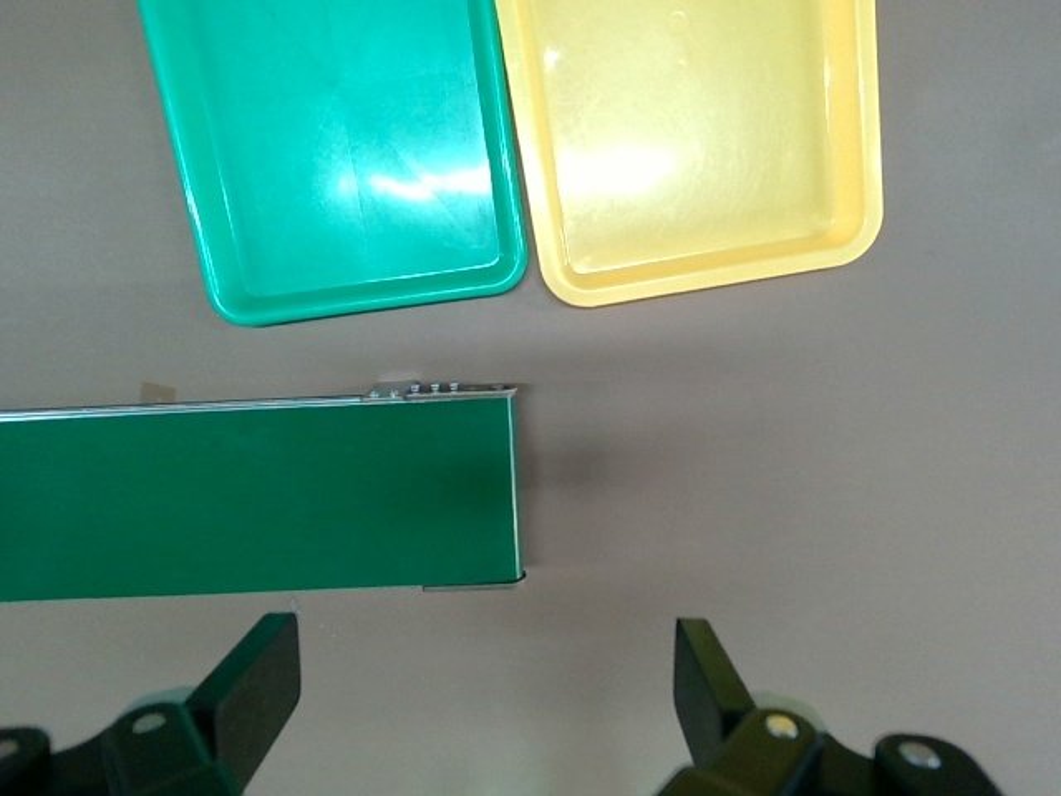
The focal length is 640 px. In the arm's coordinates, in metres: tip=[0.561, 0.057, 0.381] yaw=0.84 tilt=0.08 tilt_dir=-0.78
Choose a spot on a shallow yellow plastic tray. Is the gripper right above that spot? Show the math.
Shallow yellow plastic tray: at (698, 133)
Going straight down, the gripper lands at: (518, 383)
Offset right in the image ≈ 0.142 m
Offset up in the image ≈ 0.197 m
Image right, in the arm's axes = (cos(yaw), sin(yaw)) = (cos(0.84), sin(0.84)) = (0.667, 0.745)
Image up, in the arm's axes = (-sin(yaw), cos(yaw)) = (-0.745, 0.667)
Move = offset right × image right + offset up × image up = 0.142 × (0.667, 0.745) + 0.197 × (-0.745, 0.667) = (-0.052, 0.237) m
Target = tip + move = (0.561, 0.057) + (-0.052, 0.237) = (0.509, 0.294) m
Distance to move = √((-0.052)² + 0.237²) = 0.243 m
Lined up (within 0.02 m)? 0.243 ≥ 0.02, so no
